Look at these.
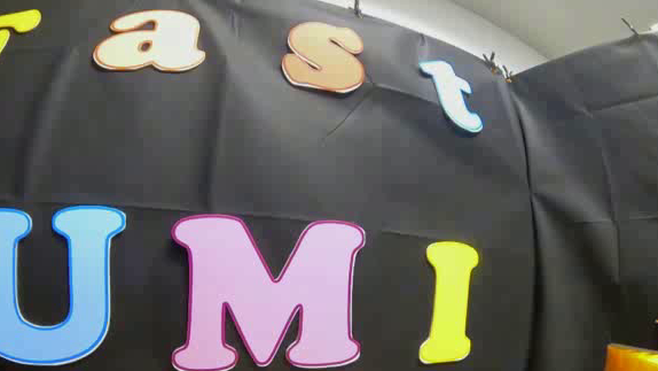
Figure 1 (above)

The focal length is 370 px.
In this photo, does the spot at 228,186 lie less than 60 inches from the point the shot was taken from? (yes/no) yes
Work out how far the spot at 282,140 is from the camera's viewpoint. 28.2 inches
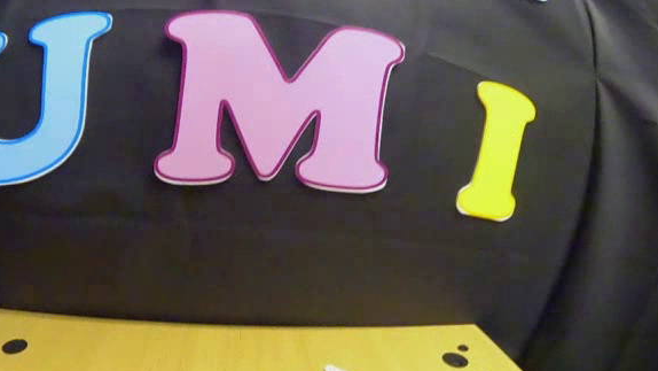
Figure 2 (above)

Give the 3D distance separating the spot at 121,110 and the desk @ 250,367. 20.3 inches
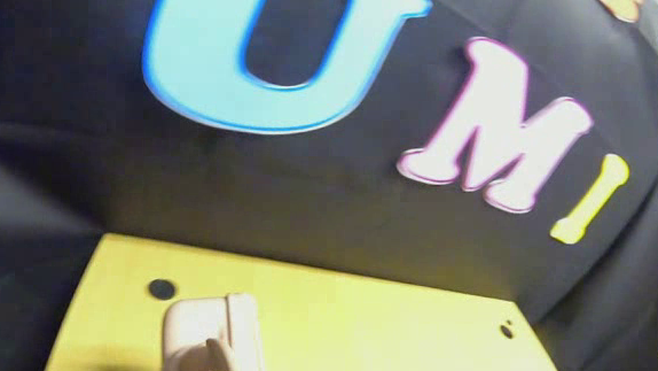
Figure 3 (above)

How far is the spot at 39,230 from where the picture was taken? 20.1 inches
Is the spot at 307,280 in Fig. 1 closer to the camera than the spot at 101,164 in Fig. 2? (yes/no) no
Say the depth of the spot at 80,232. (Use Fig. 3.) 22.1 inches
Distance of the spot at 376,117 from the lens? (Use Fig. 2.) 22.4 inches
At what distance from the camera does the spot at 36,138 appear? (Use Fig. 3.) 17.1 inches
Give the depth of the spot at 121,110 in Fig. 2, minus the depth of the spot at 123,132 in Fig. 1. -5.2 inches
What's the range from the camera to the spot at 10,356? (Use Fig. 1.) 16.3 inches
